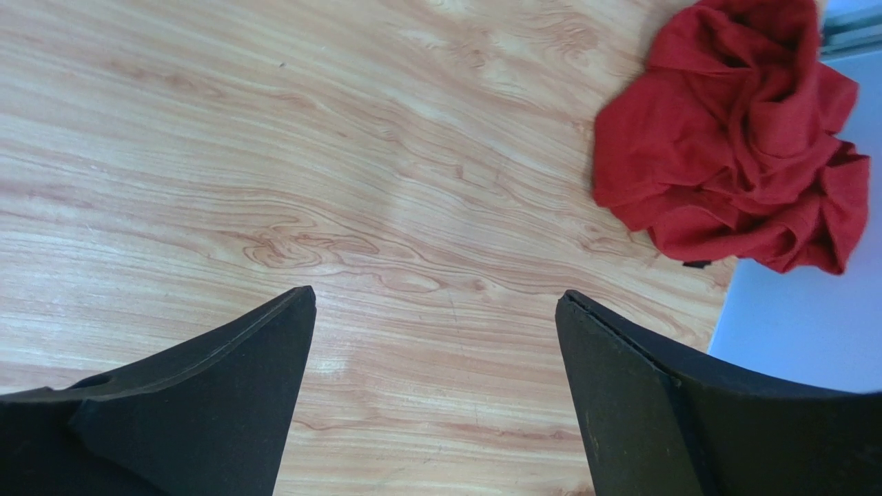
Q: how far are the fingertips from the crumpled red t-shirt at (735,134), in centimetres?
~28.8 centimeters.
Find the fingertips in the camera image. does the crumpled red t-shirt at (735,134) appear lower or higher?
Higher.
